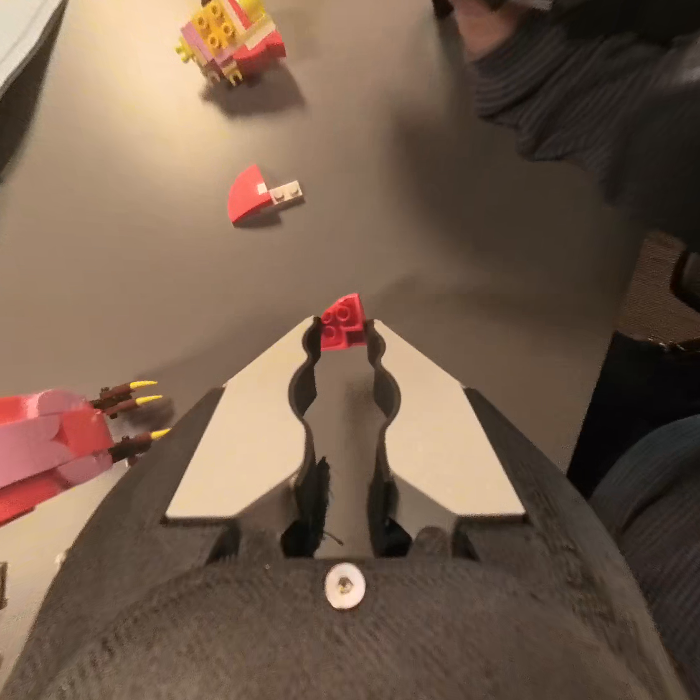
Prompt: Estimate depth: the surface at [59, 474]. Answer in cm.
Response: 10.1

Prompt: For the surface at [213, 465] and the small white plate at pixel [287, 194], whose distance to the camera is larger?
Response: small white plate at pixel [287, 194]

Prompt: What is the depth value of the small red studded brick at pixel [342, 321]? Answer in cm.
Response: 14.9

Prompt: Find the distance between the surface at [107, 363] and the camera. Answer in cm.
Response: 17.0

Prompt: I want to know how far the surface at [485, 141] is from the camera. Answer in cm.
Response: 18.9

